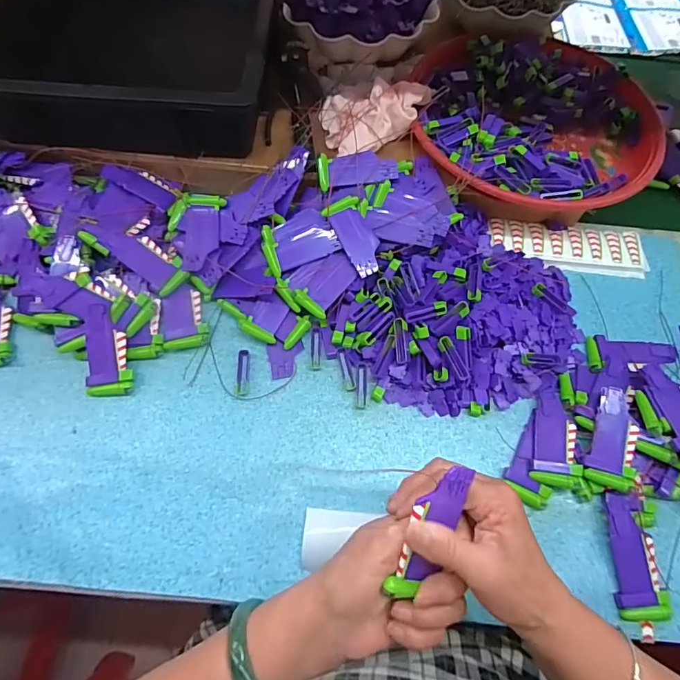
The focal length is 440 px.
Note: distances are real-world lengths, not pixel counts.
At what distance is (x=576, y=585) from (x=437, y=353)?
0.768 ft

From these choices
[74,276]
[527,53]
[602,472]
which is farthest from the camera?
[527,53]

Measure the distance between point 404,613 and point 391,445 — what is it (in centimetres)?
16.0

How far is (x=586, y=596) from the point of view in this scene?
39.3 cm

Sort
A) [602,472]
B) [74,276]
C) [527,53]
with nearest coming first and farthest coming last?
[602,472] < [74,276] < [527,53]

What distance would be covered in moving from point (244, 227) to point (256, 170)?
0.244 feet

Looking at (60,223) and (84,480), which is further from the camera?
(60,223)

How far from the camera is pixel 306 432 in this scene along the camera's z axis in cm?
44.9

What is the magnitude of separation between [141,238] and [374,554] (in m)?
0.385

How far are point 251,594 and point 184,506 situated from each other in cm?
9.5

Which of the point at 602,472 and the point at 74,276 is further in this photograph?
the point at 74,276

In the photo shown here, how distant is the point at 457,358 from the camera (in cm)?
44.0

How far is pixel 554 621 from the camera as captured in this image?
0.287 m

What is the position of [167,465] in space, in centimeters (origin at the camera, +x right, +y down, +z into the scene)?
(-15.9, 11.4, 43.9)

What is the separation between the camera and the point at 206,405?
46.0 centimetres

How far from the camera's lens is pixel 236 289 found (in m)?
0.478

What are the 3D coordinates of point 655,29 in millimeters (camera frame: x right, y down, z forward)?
(602, -592, 733)

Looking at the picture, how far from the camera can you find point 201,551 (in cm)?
41.3

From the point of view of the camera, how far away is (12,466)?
43.7cm

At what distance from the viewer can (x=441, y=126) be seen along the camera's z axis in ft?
1.615

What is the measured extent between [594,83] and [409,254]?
362 mm

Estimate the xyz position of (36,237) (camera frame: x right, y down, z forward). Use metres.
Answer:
(-0.311, -0.109, 0.465)

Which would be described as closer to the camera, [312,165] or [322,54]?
[312,165]
